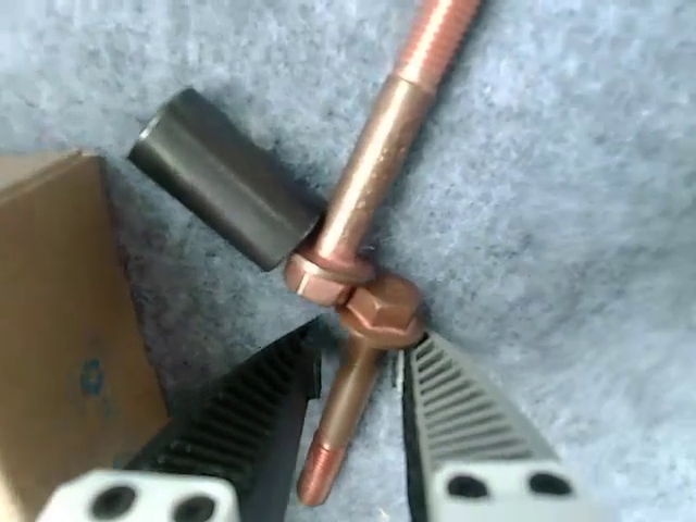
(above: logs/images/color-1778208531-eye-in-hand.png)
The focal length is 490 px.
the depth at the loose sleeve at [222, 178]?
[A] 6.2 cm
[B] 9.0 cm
[B]
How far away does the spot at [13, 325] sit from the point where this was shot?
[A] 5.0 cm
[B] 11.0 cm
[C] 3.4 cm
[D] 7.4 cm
[D]
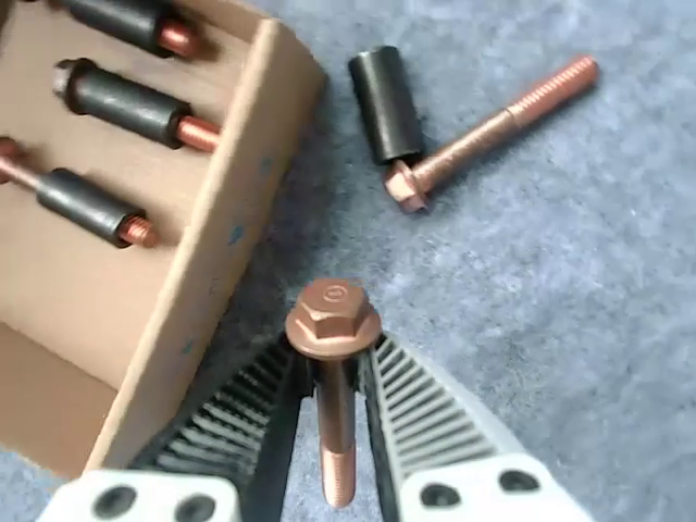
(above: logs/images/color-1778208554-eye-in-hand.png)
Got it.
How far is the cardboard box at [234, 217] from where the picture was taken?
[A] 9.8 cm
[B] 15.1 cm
[B]
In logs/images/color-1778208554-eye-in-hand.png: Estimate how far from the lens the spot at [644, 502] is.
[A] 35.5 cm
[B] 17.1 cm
[B]
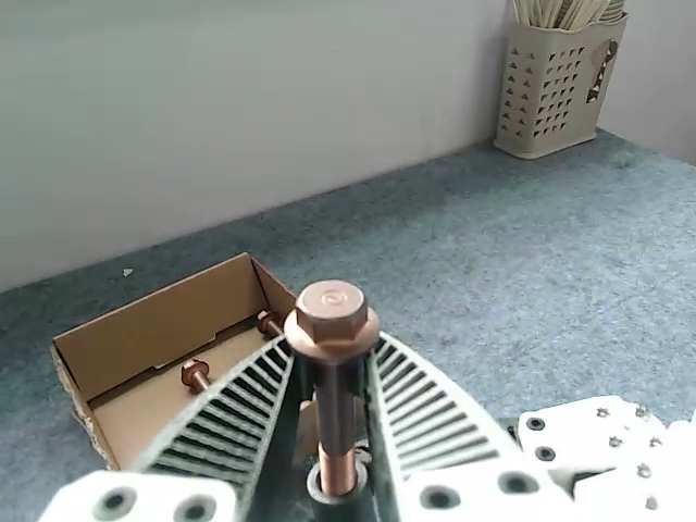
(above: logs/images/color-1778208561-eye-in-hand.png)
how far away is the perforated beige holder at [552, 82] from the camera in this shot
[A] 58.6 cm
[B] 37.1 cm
[A]
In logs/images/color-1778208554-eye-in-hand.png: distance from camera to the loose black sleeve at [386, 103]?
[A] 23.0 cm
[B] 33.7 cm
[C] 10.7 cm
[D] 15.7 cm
[D]
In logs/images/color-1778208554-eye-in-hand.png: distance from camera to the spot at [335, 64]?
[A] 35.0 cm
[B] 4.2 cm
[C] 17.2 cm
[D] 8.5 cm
[C]
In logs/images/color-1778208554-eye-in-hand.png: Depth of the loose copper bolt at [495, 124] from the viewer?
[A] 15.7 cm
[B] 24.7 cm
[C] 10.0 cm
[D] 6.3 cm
[A]
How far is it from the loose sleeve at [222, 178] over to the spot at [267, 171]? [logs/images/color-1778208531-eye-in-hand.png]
0.9 cm
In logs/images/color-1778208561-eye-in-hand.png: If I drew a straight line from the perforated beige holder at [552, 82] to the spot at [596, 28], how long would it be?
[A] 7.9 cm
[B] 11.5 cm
[A]
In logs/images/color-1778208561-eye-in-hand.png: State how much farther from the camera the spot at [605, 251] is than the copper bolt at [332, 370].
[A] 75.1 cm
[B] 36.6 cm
[B]
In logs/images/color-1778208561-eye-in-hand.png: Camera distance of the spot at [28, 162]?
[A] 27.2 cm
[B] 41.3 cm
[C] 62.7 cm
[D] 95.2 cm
[B]
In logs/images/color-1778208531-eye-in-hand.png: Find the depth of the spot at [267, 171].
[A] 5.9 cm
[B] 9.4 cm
[B]
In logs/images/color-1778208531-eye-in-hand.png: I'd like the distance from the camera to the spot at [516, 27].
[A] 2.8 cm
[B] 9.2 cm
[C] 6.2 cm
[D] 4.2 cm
[B]
